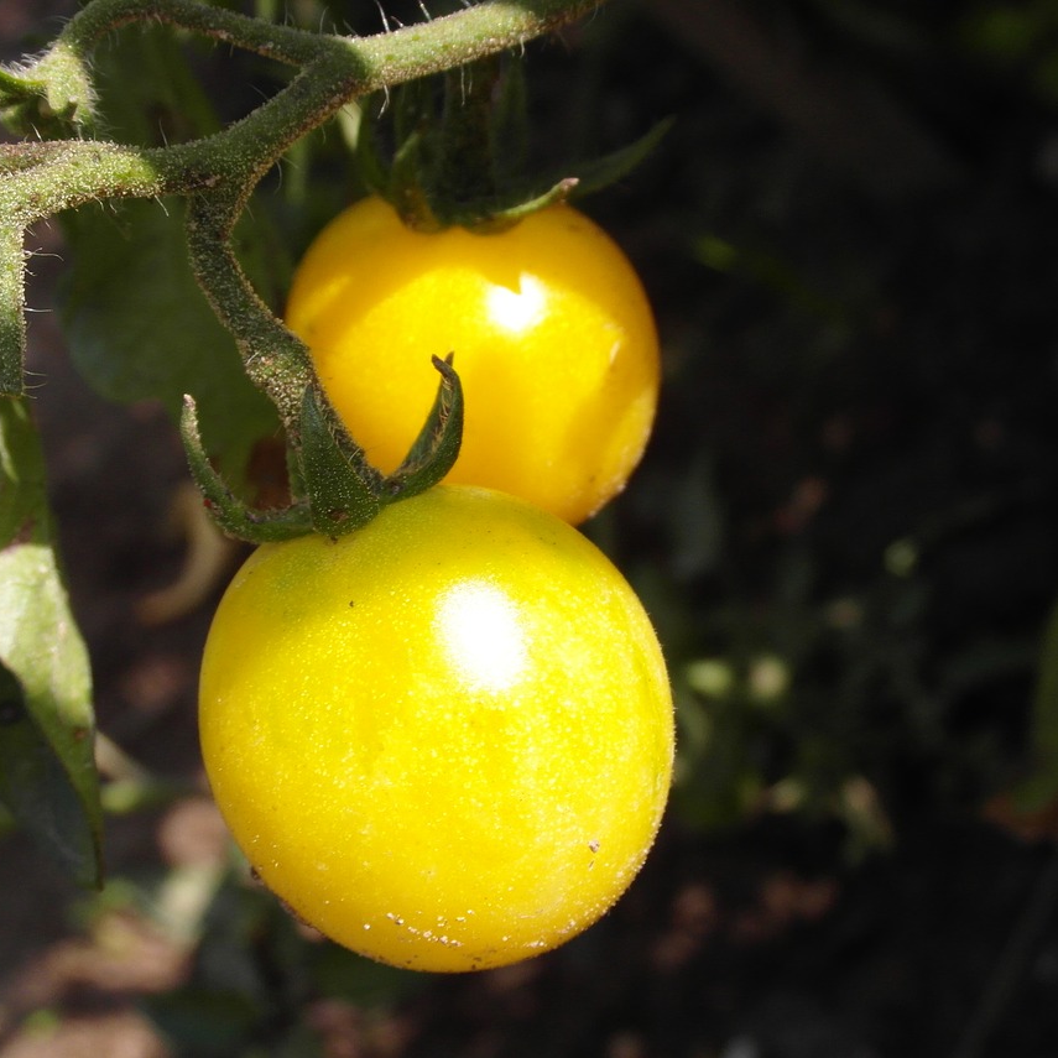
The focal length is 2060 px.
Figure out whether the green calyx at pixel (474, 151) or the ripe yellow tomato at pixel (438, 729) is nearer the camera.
The ripe yellow tomato.
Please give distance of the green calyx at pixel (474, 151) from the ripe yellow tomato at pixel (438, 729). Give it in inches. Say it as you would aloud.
Two inches.
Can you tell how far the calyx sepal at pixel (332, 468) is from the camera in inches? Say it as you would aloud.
Five inches.
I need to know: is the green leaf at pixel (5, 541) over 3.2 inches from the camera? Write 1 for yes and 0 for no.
1
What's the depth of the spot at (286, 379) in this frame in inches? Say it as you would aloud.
Five inches.
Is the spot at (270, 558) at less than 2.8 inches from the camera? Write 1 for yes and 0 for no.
0
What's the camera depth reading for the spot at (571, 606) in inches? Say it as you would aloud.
Five inches.
